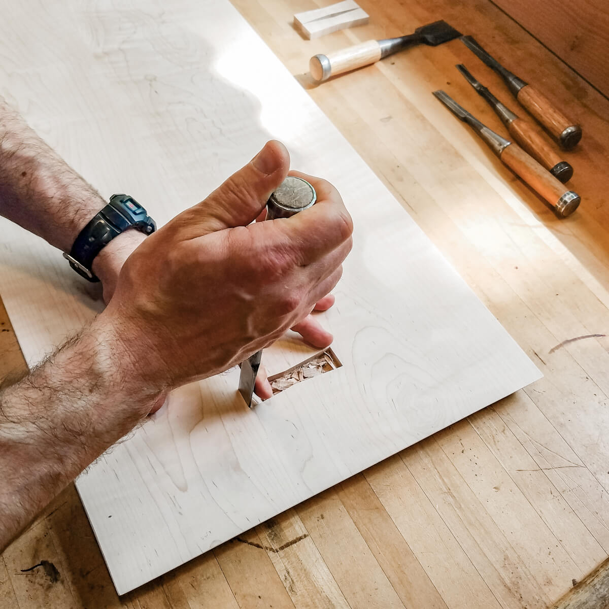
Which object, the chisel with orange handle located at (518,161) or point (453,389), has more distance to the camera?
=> The chisel with orange handle located at (518,161).
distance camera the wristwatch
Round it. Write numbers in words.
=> Fifty-nine centimetres.
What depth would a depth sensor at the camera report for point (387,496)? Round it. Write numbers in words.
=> Fifty-seven centimetres.
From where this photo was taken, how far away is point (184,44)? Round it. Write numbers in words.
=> Seventy-seven centimetres.
